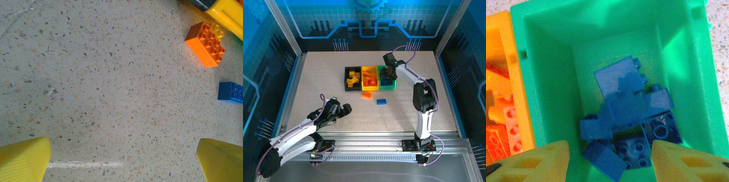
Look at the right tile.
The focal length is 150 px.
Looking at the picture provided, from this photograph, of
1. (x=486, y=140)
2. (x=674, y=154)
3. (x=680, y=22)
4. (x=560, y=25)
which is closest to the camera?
(x=674, y=154)

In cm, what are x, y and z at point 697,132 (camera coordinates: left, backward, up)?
(-6.1, -10.1, -2.7)

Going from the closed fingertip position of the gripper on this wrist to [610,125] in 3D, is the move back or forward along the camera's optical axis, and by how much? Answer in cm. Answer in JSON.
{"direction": "forward", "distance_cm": 4.5}

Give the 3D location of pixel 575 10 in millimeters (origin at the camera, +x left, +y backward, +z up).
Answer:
(22, -102, 57)

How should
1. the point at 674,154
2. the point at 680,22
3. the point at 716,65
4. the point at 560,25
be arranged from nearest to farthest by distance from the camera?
the point at 674,154 → the point at 680,22 → the point at 560,25 → the point at 716,65

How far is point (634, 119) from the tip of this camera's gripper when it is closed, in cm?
4.8

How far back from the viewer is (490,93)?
191 mm

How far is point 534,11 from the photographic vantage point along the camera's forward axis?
0.321 feet

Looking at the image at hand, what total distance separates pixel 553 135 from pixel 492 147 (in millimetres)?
121

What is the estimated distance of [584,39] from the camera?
15.8 centimetres

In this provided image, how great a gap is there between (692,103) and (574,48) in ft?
0.434

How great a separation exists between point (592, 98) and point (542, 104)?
7.4 cm

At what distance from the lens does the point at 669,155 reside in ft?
0.226

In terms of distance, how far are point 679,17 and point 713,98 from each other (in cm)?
5.4

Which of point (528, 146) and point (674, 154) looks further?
point (528, 146)

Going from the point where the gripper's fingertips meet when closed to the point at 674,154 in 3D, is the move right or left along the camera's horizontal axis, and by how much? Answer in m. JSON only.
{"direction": "right", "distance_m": 0.030}

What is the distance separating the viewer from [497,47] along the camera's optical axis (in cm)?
13.6

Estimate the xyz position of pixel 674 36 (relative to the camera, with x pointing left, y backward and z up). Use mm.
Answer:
(-49, -109, 42)

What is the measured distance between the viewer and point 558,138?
0.113m

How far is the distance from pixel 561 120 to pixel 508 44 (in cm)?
6.8

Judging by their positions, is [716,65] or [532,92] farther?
[716,65]

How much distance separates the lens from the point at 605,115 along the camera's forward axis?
139 mm

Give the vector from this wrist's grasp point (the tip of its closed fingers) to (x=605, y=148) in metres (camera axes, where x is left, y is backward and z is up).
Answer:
(0.004, -0.043, -0.017)

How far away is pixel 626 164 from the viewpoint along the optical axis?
0.145 m

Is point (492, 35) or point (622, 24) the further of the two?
point (622, 24)

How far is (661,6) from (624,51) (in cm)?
6.0

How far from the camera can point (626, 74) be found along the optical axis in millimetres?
133
